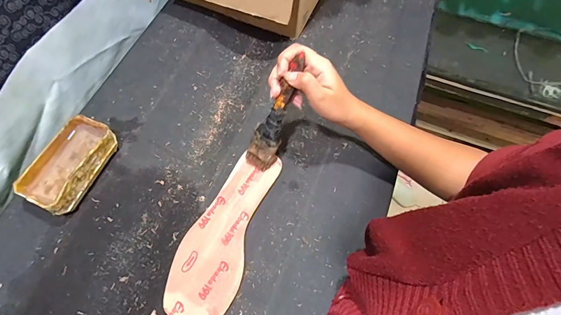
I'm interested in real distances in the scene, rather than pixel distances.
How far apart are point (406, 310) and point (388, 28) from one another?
0.487m

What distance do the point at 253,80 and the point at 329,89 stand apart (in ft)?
0.706

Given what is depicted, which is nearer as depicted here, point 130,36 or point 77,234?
point 77,234

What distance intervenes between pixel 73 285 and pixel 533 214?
467 mm

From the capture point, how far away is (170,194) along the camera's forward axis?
454 millimetres

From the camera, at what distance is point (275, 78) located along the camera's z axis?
14.60 inches

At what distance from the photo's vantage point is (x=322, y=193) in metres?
0.438

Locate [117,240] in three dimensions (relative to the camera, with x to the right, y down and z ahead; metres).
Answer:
(-0.222, 0.113, 0.420)

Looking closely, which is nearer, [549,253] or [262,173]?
[549,253]

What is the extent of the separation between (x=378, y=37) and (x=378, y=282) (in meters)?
0.438

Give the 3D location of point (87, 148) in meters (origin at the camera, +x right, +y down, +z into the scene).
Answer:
(-0.271, -0.013, 0.434)

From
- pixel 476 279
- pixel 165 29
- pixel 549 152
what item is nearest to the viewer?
pixel 476 279

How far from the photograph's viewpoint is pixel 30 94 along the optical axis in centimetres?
59.0

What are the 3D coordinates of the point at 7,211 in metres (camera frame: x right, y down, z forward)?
(-0.359, 0.071, 0.398)

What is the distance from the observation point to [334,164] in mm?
457

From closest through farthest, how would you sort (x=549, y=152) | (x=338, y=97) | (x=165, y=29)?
(x=549, y=152)
(x=338, y=97)
(x=165, y=29)

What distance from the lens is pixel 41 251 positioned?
0.380m

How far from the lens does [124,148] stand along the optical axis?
44.7cm

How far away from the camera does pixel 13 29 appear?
531 mm

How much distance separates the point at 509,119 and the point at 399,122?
0.937m

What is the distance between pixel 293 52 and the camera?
1.164 ft

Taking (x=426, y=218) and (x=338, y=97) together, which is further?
(x=338, y=97)

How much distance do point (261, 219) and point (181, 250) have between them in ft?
0.350
